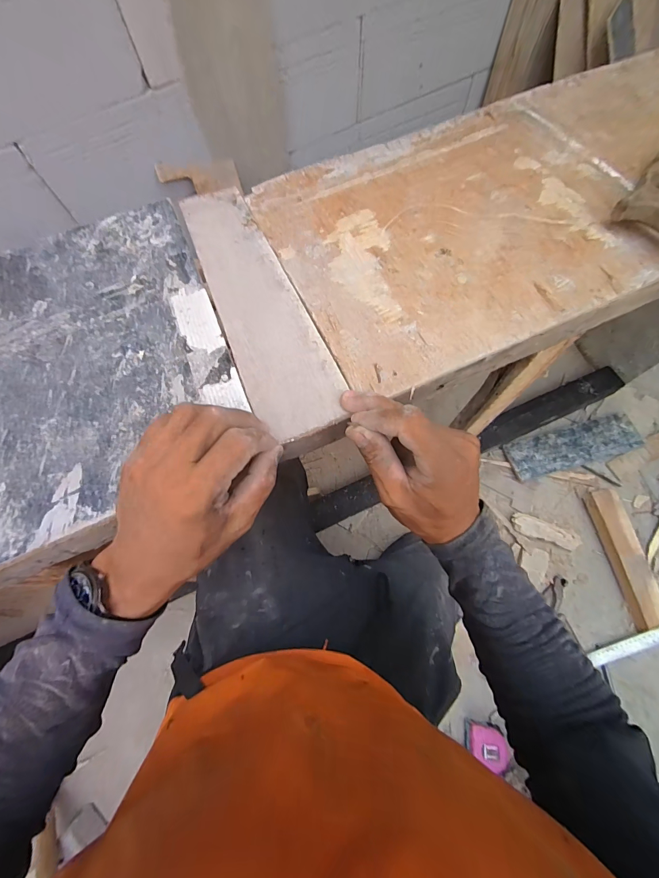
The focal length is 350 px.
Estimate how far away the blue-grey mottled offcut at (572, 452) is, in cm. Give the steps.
Opposite edges: (510, 463), (637, 430)
True span ≈ 33.5 cm
Apparent span = sqrt((637 - 510)^2 + (463 - 430)^2) = 131 px
Depth = focal length * true span / apparent span = 350 * 33.5 / 131 = 89.5 cm
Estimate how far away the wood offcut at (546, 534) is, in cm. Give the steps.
Opposite edges: (510, 519), (580, 544)
True span ≈ 17.4 cm
Apparent span = sqrt((580 - 510)^2 + (544 - 519)^2) = 74 px
Depth = focal length * true span / apparent span = 350 * 17.4 / 74 = 82.3 cm
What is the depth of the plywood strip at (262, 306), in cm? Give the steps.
Opposite edges: (192, 198), (324, 444)
True span ≈ 27.5 cm
Apparent span = sqrt((324 - 192)^2 + (444 - 198)^2) = 279 px
Depth = focal length * true span / apparent span = 350 * 27.5 / 279 = 34.5 cm
